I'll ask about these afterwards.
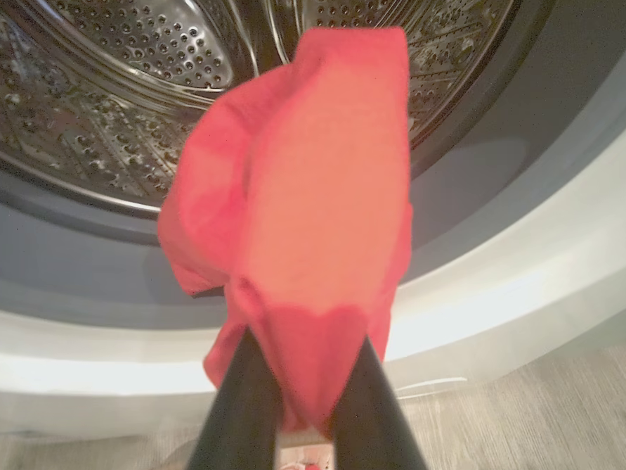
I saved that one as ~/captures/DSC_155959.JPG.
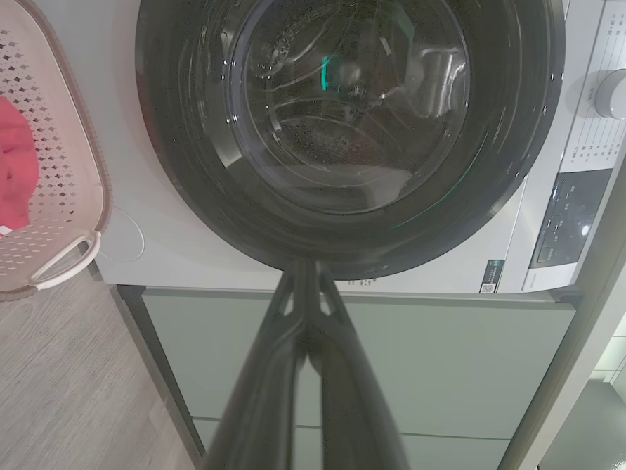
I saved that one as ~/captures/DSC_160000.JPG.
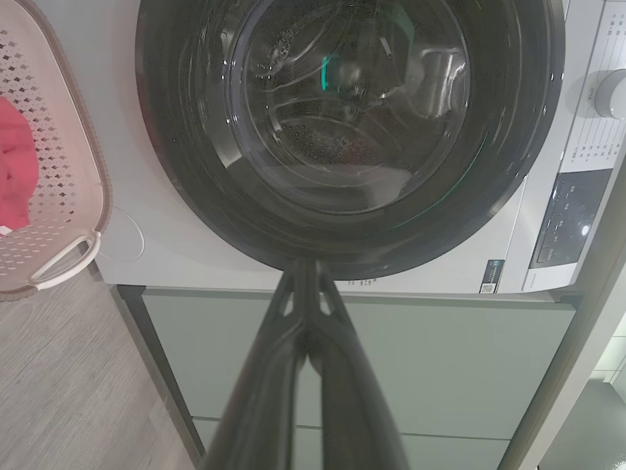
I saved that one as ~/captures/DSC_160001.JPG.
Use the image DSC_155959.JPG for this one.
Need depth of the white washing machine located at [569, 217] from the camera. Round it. 18 cm
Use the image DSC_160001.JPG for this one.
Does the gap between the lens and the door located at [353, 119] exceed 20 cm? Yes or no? Yes
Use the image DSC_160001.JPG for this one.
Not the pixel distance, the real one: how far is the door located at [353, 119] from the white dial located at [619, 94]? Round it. 32 cm
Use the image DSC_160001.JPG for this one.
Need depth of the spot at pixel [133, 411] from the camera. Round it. 78 cm
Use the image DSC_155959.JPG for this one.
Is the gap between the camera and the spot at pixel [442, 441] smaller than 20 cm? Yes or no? No
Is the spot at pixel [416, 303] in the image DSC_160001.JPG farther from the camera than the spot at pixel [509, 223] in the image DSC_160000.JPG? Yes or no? Yes
